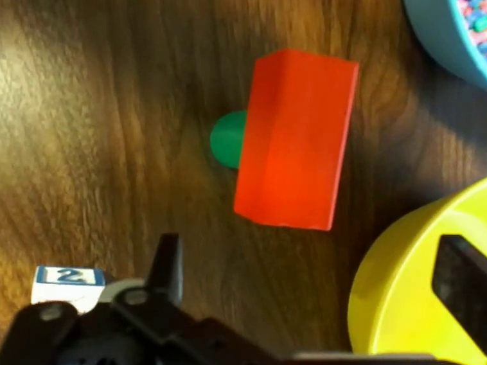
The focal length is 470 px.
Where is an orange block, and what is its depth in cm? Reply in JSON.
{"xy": [302, 92], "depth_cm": 16.0}
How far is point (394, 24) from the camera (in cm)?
26.8
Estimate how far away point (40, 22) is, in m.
0.214
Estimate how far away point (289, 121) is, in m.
0.162
